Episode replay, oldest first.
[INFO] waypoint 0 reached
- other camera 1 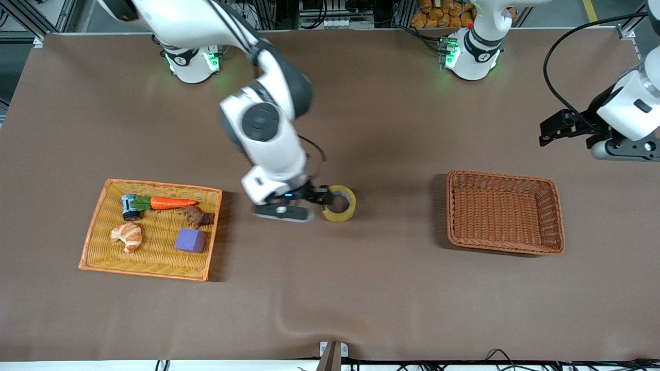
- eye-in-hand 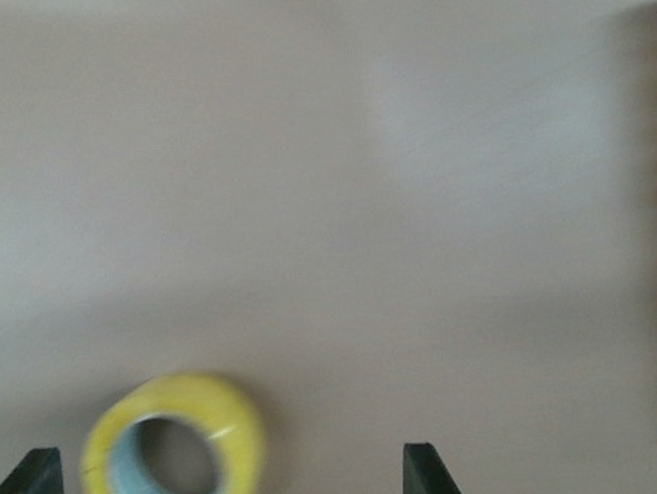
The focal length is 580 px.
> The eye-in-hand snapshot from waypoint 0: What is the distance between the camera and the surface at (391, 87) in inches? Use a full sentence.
The camera depth at the surface at (391, 87) is 15.6 in.
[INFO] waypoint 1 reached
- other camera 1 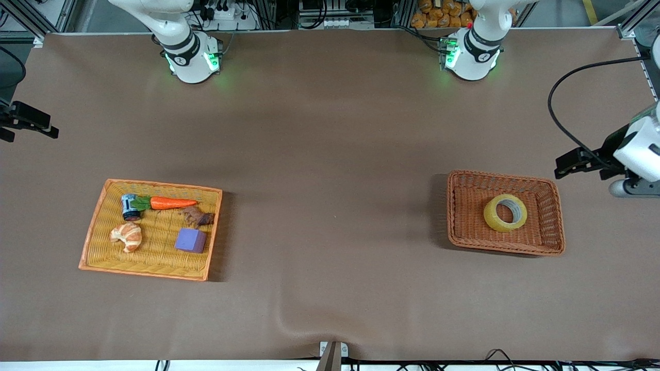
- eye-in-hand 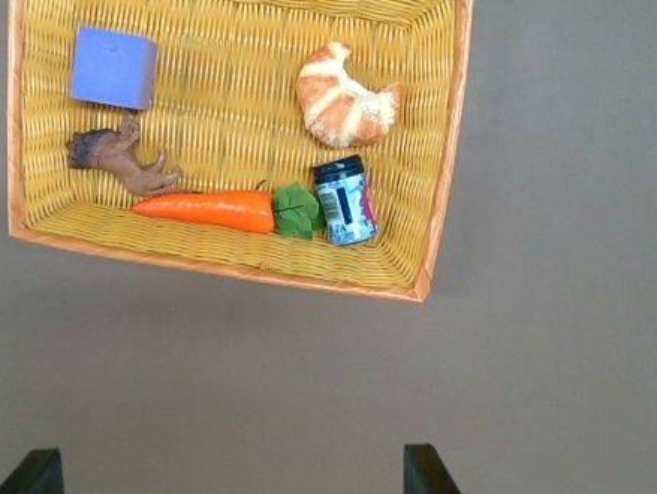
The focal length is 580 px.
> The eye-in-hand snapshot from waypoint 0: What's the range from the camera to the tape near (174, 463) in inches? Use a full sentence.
The range from the camera to the tape near (174, 463) is 15.9 in.
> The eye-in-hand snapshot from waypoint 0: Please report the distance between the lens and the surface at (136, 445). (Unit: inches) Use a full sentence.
Measured from the camera, the surface at (136, 445) is 15.7 in away.
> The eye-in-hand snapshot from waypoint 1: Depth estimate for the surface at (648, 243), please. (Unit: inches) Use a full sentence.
The distance between the camera and the surface at (648, 243) comes out to 23.7 in.
